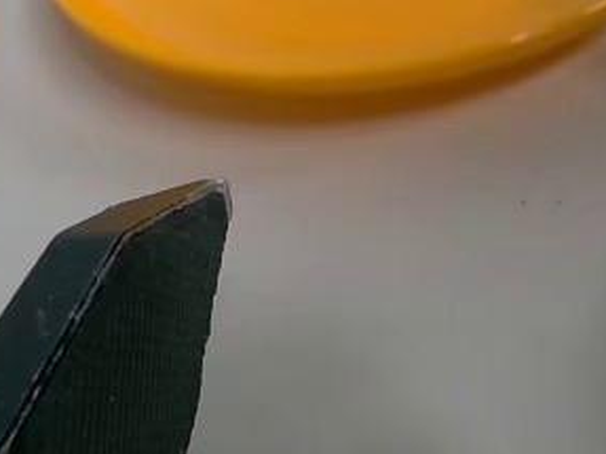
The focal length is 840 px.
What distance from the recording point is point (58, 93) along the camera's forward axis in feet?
0.729

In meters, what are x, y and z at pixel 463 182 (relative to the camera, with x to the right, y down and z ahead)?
(0.033, -0.009, 0.168)

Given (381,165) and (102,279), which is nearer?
(102,279)

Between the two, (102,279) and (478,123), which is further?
(478,123)

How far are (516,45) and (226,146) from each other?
69 millimetres

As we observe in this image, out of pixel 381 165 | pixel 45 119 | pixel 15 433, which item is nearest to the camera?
pixel 15 433

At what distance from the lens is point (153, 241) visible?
0.275ft

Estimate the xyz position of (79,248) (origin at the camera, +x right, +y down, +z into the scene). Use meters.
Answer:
(-0.020, 0.002, 0.079)

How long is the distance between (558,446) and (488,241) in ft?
0.140

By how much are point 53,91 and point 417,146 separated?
3.94 inches

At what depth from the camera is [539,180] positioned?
163 millimetres

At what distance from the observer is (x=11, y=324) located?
0.072 m

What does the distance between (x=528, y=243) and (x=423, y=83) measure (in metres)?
0.046

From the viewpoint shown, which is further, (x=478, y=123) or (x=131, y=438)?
(x=478, y=123)

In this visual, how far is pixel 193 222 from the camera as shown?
9.4 cm

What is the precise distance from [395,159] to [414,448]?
0.221 feet

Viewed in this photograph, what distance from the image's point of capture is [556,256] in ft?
0.492

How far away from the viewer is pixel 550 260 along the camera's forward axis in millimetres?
150

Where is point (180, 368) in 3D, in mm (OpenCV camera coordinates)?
(-12, 14, 89)

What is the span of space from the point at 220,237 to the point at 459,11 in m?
0.117

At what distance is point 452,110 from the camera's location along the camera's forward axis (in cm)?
18.2

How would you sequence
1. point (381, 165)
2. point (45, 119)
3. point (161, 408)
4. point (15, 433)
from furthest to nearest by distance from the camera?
point (45, 119) > point (381, 165) > point (161, 408) > point (15, 433)

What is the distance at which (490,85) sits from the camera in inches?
7.21
